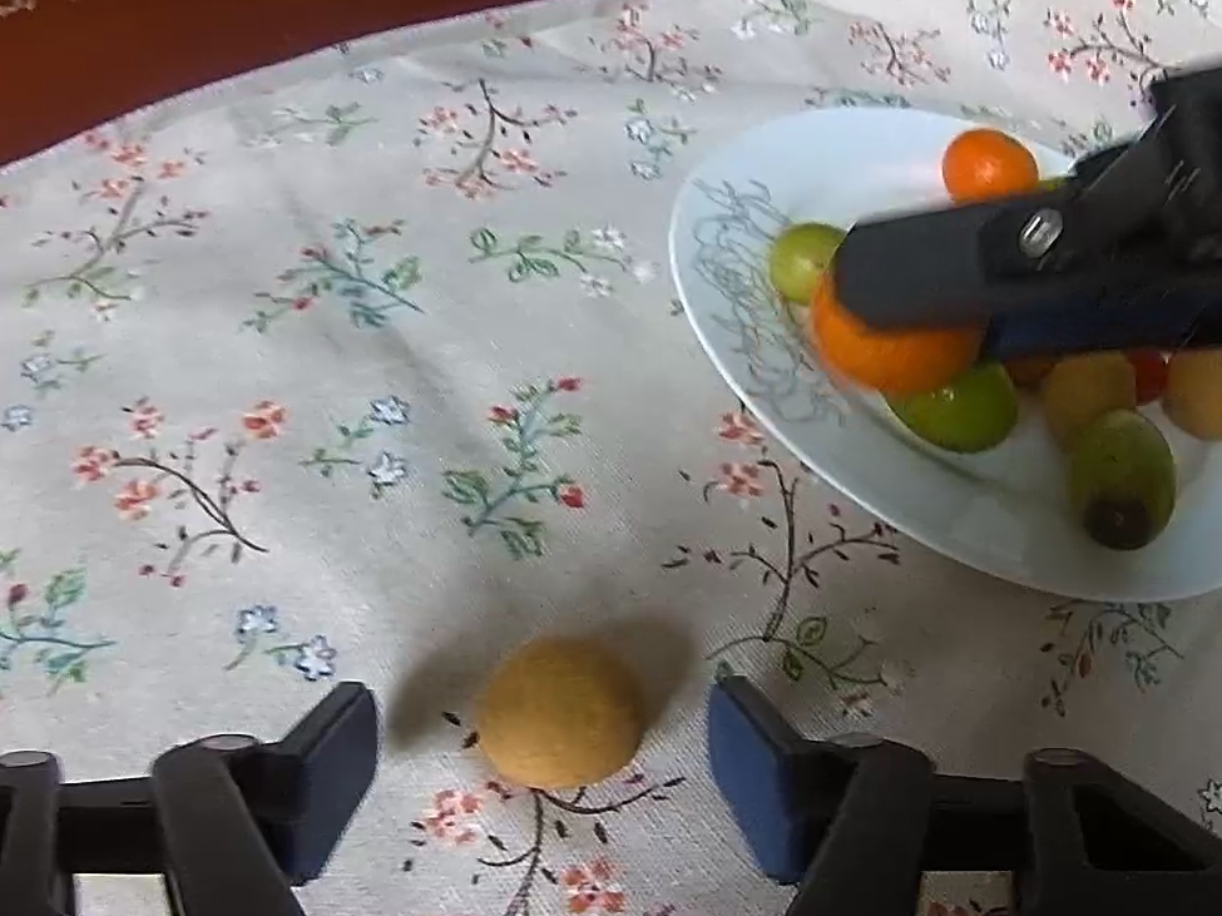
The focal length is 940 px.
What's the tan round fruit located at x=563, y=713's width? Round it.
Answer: 3 cm.
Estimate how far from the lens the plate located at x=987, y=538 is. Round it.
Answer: 19 cm.
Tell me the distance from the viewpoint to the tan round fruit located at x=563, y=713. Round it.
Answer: 16 cm.
